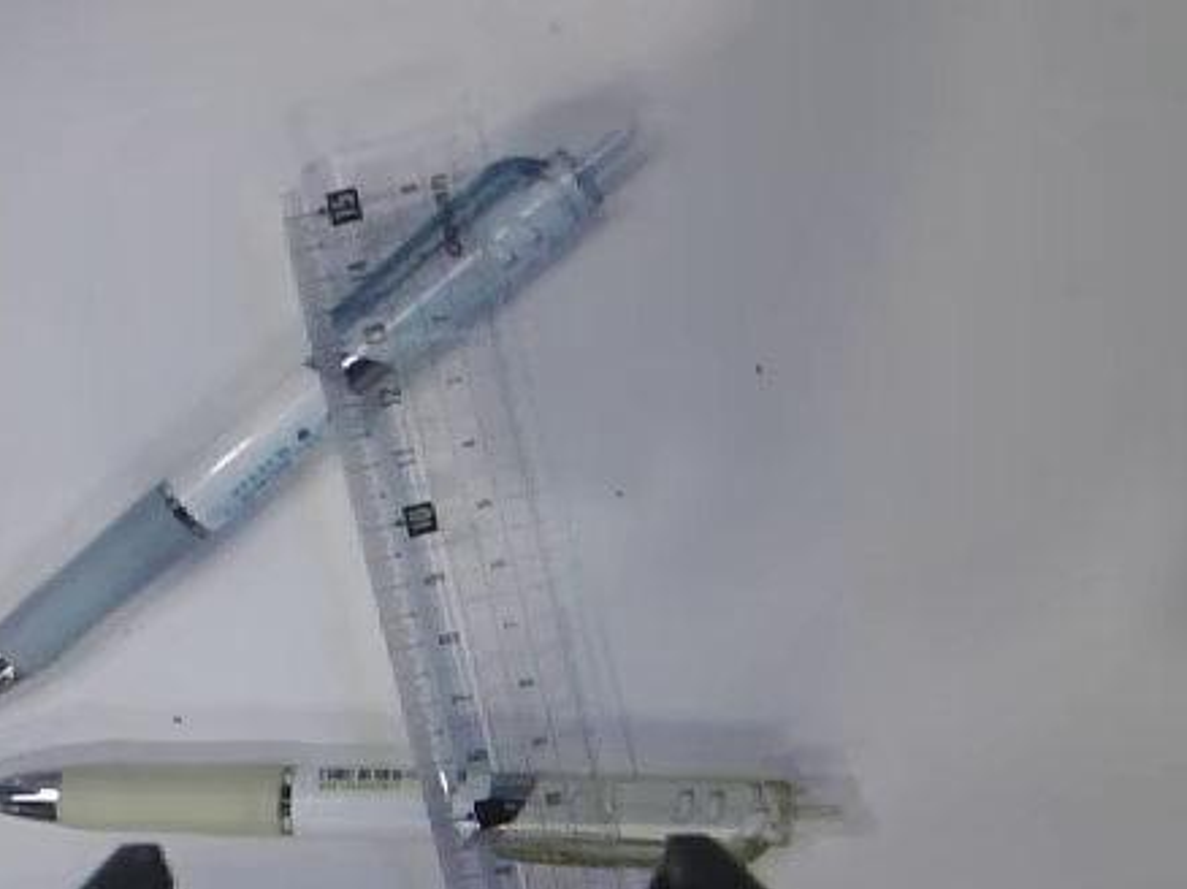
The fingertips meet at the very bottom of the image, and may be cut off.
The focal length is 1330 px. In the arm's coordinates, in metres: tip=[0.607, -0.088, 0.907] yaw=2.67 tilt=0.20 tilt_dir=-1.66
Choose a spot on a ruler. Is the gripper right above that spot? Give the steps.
Ruler: pixel (467, 548)
Where the gripper would land: (438, 597)
Gap right in the image ≈ 0.005 m
Gap up in the image ≈ 0.008 m
Image right, in the arm's axes = (cos(yaw), sin(yaw)) = (cos(2.67), sin(2.67)) = (-0.891, 0.454)
Image up, in the arm's axes = (-sin(yaw), cos(yaw)) = (-0.454, -0.891)
Move = gap right * image right + gap up * image up = 0.005 * (-0.891, 0.454) + 0.008 * (-0.454, -0.891) = (-0.008, -0.005) m
Goal = tip + move = (0.607, -0.088) + (-0.008, -0.005) = (0.599, -0.093) m
Distance to move = sqrt((-0.008)^2 + (-0.005)^2) = 0.009 m
Lined up (within 0.02 m)? 0.009 < 0.02, so yes
